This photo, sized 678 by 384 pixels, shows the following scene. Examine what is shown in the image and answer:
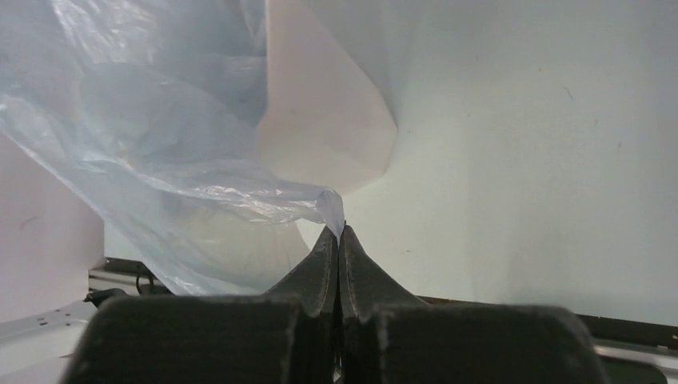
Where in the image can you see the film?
[160,135]

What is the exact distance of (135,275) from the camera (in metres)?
0.719

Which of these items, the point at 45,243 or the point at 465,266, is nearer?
the point at 465,266

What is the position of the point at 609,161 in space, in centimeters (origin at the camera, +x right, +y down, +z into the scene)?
(27.2, -3.1, 34.6)

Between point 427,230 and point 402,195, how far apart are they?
2.12 inches

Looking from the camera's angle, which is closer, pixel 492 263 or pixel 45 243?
pixel 492 263

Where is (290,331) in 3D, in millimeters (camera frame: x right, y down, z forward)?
(-5, 14, 33)

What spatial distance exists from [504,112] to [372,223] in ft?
0.688

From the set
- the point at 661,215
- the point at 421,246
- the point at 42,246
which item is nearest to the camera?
the point at 661,215

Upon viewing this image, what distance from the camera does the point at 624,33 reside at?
0.341 meters

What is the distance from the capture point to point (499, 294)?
39.3cm

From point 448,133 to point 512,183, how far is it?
9.4cm

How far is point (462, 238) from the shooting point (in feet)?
1.351

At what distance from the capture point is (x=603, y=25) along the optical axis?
34.9 centimetres

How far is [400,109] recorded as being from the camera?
451mm

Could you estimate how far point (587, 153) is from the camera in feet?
1.163

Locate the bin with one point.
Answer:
(321, 120)

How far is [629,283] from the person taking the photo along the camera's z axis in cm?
33.7

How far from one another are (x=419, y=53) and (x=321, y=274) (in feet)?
1.364
